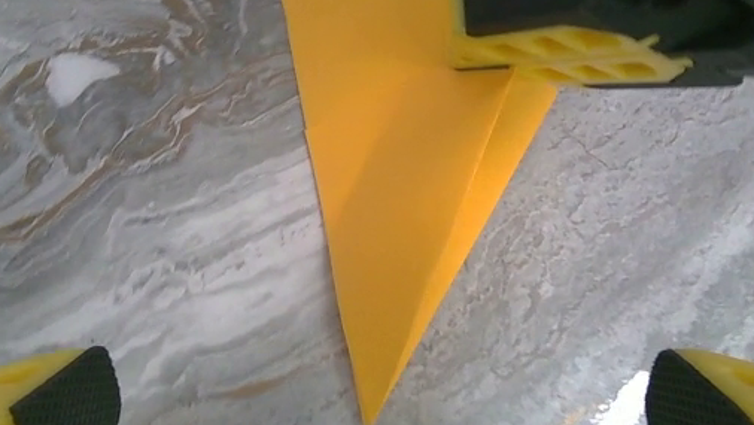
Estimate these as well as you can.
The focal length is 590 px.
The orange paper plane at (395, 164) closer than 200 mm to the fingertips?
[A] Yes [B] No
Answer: A
